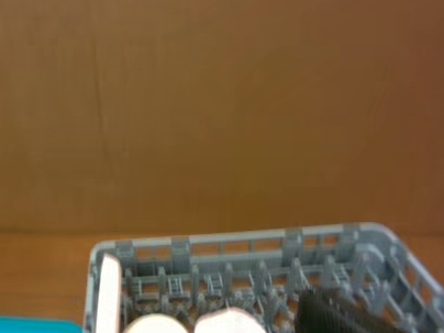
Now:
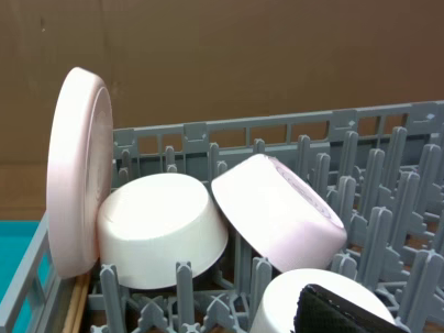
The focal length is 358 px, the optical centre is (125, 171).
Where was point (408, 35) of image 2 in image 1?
[348, 162]
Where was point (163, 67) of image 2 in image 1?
[153, 170]
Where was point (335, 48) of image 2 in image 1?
[293, 167]
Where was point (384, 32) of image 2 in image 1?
[330, 159]
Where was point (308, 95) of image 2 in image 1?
[270, 196]
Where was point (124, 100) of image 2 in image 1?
[120, 191]
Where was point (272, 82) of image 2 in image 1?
[242, 186]
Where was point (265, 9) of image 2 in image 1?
[239, 137]
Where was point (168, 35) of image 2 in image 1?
[159, 149]
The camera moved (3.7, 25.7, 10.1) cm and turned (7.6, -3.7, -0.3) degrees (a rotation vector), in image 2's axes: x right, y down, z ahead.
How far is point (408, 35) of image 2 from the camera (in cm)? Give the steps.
Match in image 1: (348, 162)
Lens distortion: small
Corrected for the turn = (348, 162) rotated by (-7.6, 3.7, 0.3) degrees = (383, 212)
Shift in y = 212 - 35 = 177 px
Pixels from centre = 212 - 171 = 41 px
Depth = (focal length * move down - pixels from centre * move ahead) / shift = (358 * 25.7 - 41 * 10.1) / 177 = (9200.6 - 414.1) / 177 = 8786.5 / 177 = 49.6 cm
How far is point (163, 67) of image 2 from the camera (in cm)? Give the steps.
Match in image 1: (153, 170)
Lens distortion: small
Corrected for the turn = (153, 170) rotated by (-7.6, 3.7, 0.3) degrees = (177, 218)
Shift in y = 218 - 67 = 151 px
Pixels from centre = 218 - 171 = 47 px
Depth = (focal length * move down - pixels from centre * move ahead) / shift = (358 * 25.7 - 47 * 10.1) / 151 = (9200.6 - 474.7) / 151 = 8725.9 / 151 = 57.8 cm
